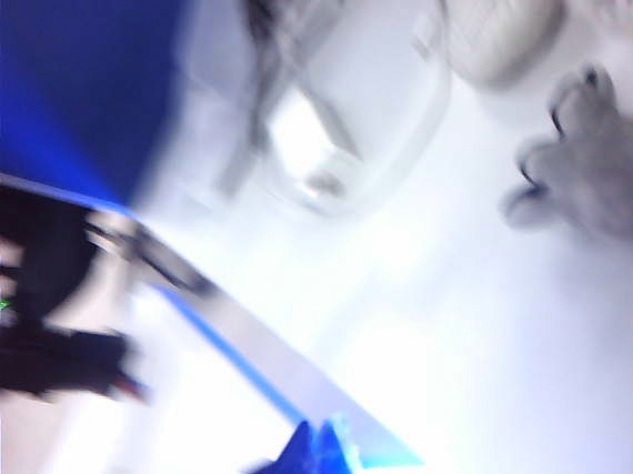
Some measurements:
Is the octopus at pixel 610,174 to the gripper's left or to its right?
Right.

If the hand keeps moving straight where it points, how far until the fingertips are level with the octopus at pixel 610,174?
0.125 m.

